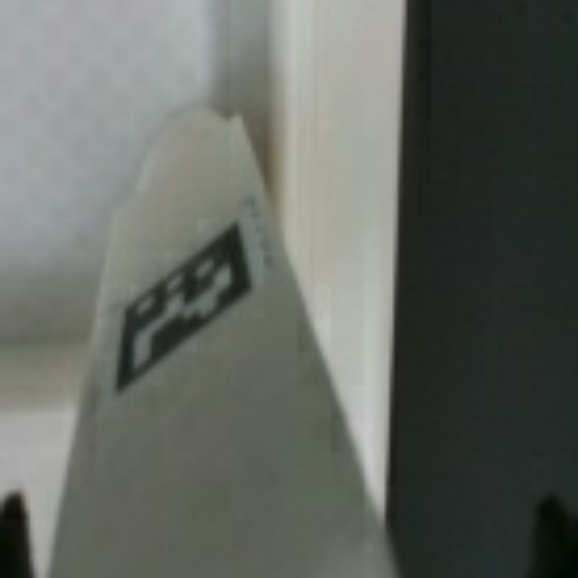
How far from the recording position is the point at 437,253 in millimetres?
196

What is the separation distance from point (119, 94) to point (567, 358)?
141mm

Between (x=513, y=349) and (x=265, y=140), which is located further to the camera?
(x=513, y=349)

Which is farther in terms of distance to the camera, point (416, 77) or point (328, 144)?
point (416, 77)

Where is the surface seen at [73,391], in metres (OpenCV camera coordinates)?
(-0.054, 0.015, 0.164)

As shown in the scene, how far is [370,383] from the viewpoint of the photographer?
168 millimetres

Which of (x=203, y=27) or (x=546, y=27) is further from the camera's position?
(x=546, y=27)

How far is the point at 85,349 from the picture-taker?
17.6cm

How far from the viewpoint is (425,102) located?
0.188 m

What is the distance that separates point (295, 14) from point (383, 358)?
0.175 ft

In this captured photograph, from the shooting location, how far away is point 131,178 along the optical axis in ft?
0.570

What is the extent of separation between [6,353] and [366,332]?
0.094m

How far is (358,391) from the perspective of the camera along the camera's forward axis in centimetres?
16.8

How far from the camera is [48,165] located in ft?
0.553

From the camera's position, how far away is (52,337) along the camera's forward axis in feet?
0.577

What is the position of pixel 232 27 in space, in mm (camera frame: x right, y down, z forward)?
(-15, -39, 172)

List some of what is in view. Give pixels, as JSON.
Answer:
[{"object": "leg", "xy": [203, 441]}]

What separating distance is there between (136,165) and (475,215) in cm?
9.8
